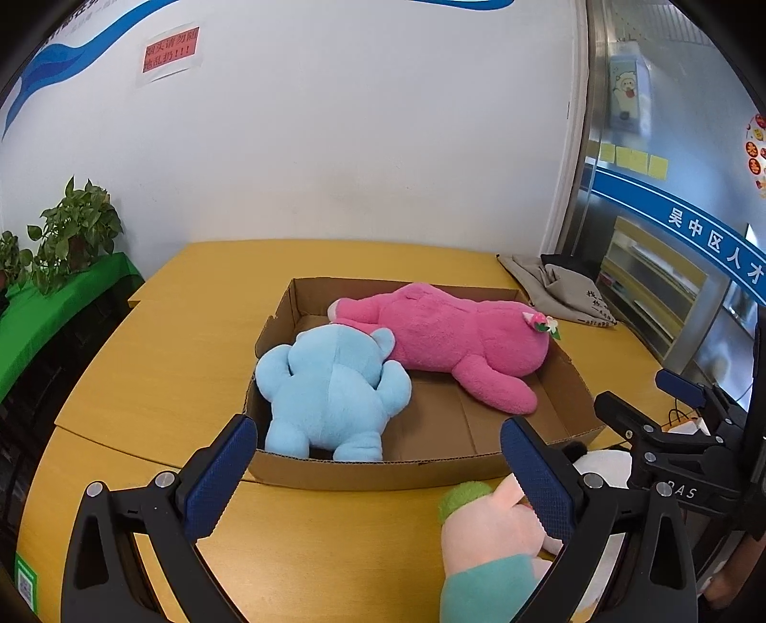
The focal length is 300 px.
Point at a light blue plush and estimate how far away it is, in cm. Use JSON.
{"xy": [331, 388], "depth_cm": 29.5}
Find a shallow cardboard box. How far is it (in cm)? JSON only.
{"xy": [378, 472], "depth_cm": 25.7}
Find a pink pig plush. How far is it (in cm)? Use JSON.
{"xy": [493, 542], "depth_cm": 18.7}
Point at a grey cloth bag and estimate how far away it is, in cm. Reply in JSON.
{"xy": [560, 288], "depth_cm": 67.9}
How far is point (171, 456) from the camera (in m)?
0.289
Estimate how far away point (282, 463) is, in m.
0.241
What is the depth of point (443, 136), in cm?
75.3
